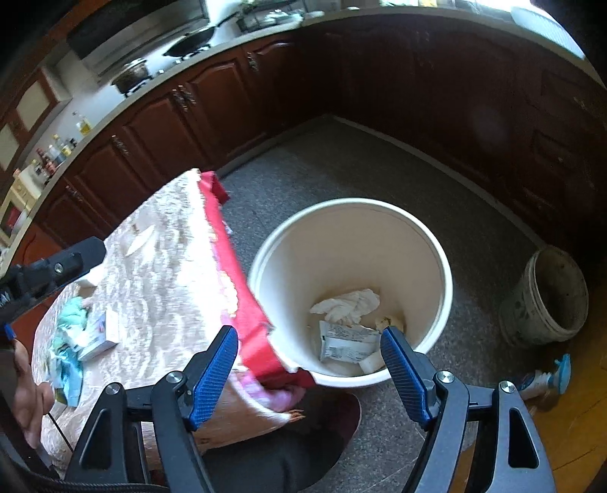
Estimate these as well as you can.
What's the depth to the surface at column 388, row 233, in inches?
14.3 inches

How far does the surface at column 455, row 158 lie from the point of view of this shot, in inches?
31.9 inches

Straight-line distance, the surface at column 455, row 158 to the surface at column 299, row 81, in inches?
41.3 inches

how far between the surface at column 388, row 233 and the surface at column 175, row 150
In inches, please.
50.5 inches

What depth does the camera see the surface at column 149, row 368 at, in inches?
6.2 inches

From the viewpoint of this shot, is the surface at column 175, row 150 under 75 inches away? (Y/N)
Y

